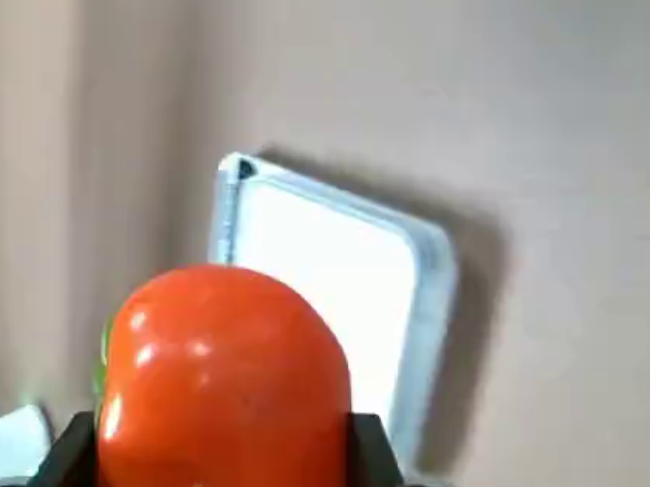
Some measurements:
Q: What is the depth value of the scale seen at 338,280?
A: 31 centimeters
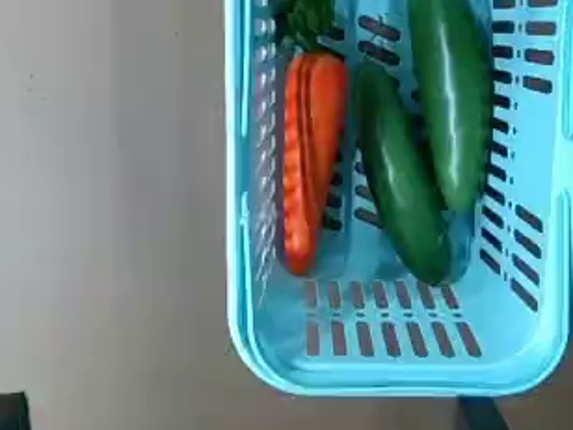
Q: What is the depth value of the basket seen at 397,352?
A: 46 centimeters
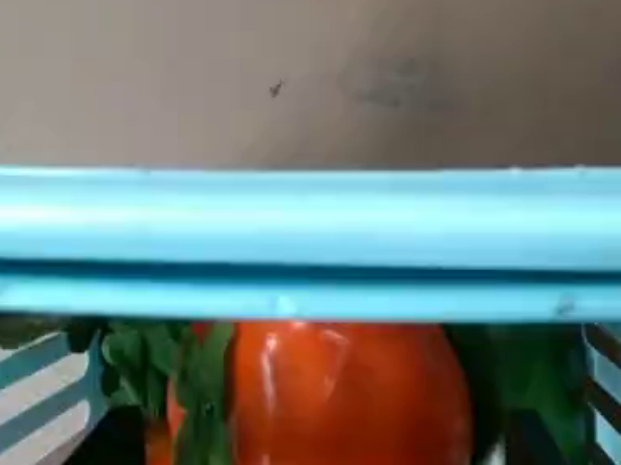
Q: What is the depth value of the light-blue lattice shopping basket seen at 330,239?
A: 6 centimeters
